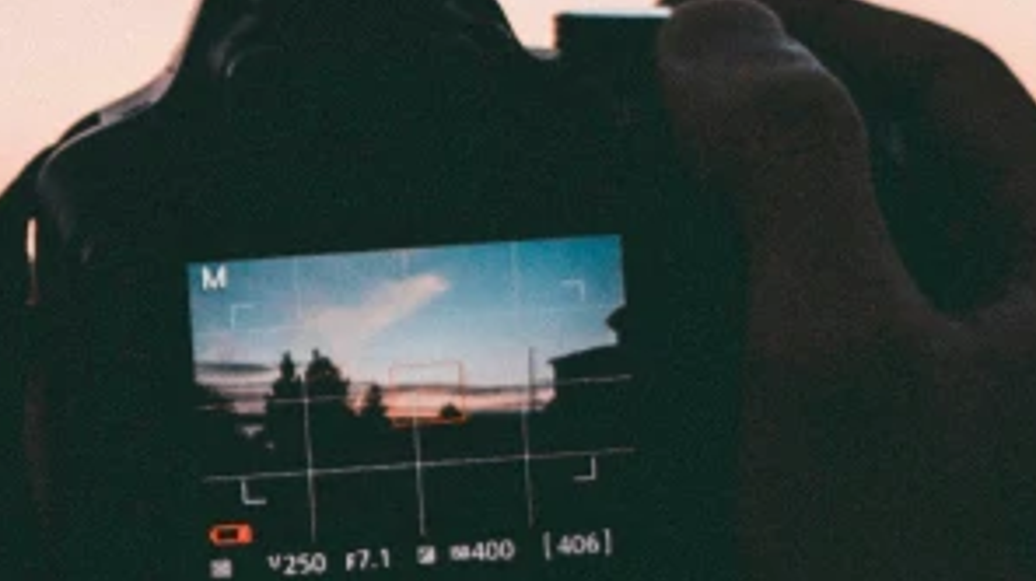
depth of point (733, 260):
0.475 meters
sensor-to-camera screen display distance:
0.479 meters
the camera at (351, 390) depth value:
0.477 meters
